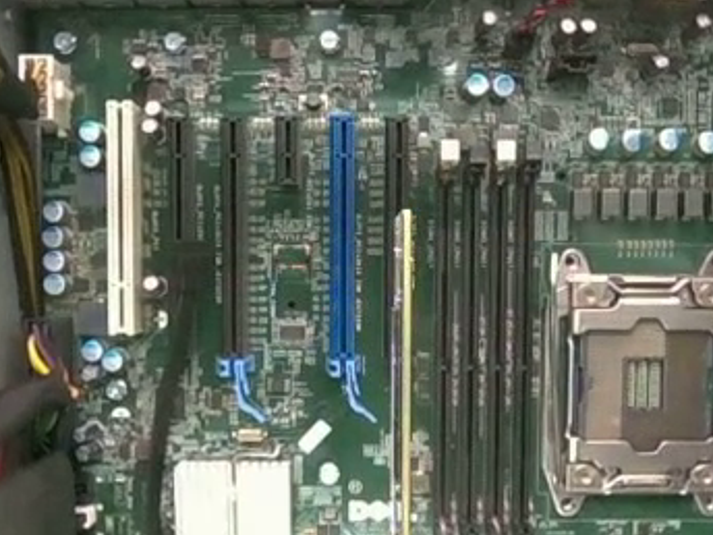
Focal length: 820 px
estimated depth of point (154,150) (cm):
31.1
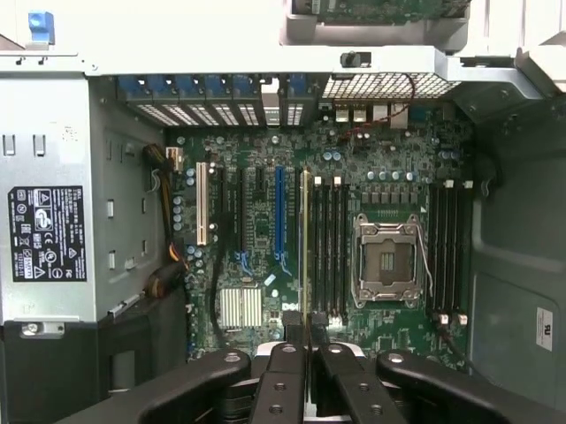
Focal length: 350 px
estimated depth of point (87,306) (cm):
23.5
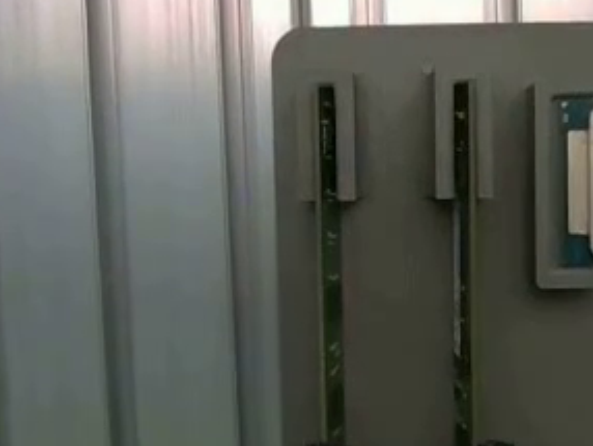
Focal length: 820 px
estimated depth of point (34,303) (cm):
25.5
